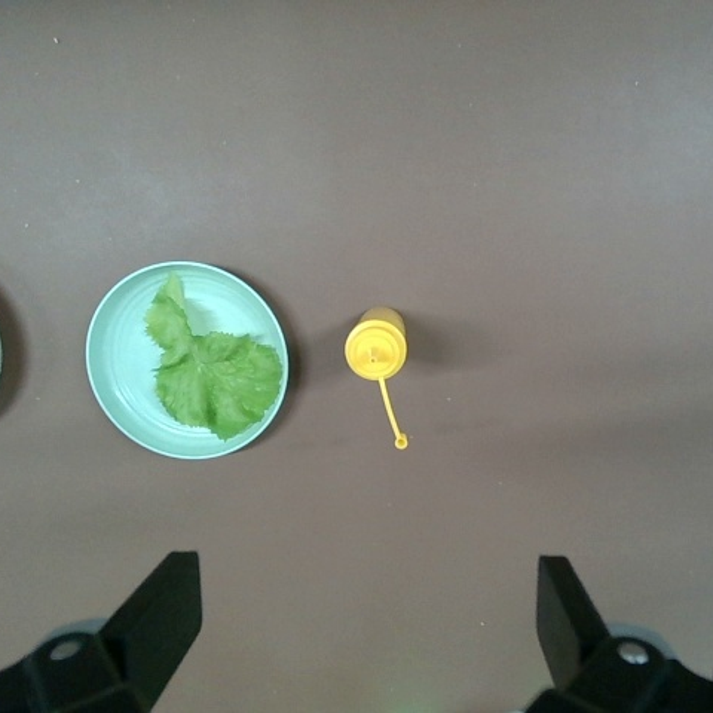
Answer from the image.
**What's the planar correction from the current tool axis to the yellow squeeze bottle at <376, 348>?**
Move 1.4 cm left and 3.6 cm up.

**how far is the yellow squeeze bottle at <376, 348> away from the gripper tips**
The gap is 28.1 cm.

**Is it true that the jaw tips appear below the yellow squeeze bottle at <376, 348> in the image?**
Yes.

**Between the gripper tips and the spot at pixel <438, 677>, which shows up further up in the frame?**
The gripper tips are further up in the frame.

